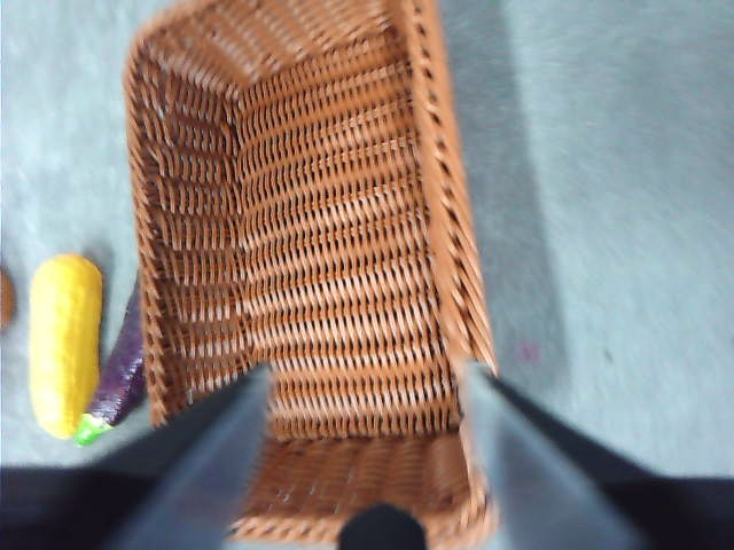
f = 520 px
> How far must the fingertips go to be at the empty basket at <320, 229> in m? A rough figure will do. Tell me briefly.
0.19m away.
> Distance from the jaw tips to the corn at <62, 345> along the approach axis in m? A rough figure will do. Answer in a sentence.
It's 0.22m.
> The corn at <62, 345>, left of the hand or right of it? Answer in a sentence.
It's left for the corn at <62, 345>.
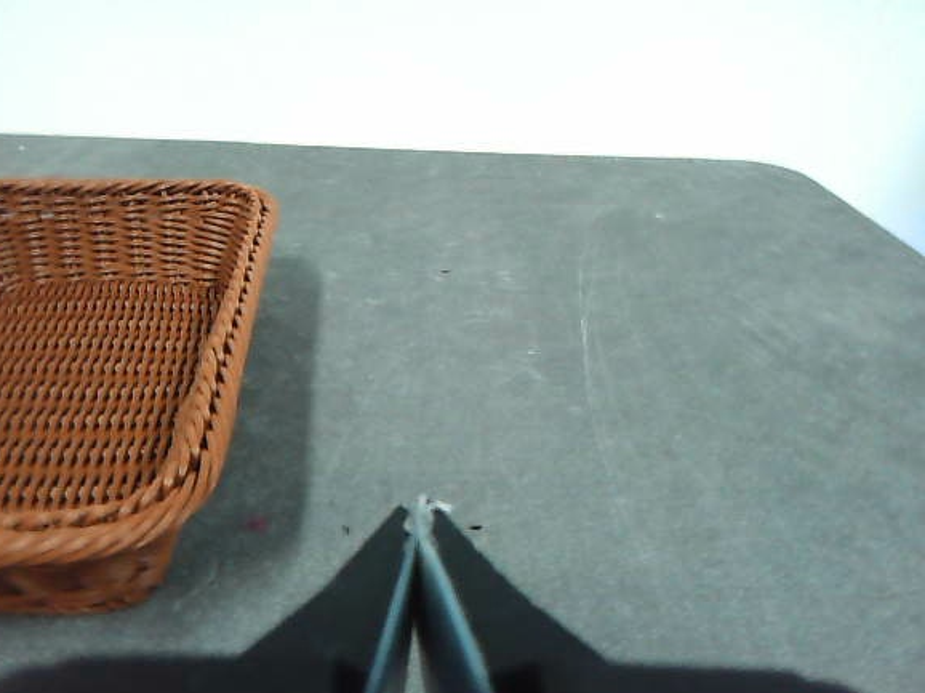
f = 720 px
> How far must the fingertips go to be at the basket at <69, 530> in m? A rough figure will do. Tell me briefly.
0.13m away.
